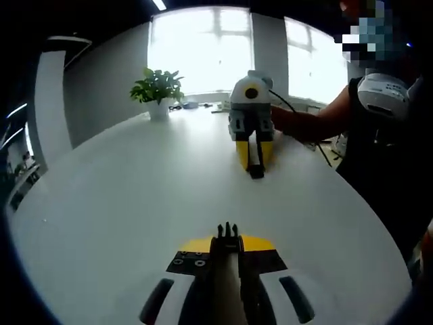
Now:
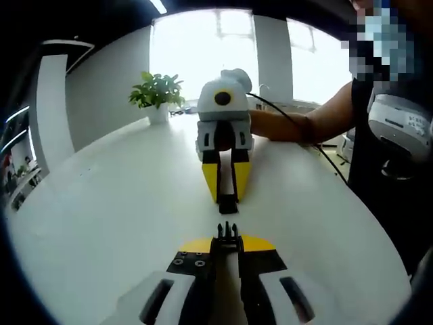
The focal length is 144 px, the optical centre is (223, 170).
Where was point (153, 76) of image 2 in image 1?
[154, 72]
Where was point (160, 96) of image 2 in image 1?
[161, 91]
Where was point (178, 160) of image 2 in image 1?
[184, 147]
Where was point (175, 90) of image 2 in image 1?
[175, 86]
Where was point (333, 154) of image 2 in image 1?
[328, 149]
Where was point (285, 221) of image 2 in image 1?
[275, 188]
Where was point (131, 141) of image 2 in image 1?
[135, 133]
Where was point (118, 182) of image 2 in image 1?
[129, 166]
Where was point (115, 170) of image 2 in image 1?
[124, 157]
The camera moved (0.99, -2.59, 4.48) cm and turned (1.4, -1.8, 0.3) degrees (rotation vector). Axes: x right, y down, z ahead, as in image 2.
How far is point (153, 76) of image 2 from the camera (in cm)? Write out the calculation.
In image 1: (154, 72)
Lens distortion: too large to triangulate
Estimated depth ≈ 70.4 cm
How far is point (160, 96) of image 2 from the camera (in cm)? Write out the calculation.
In image 1: (161, 91)
Lens distortion: too large to triangulate
Estimated depth ≈ 69.3 cm
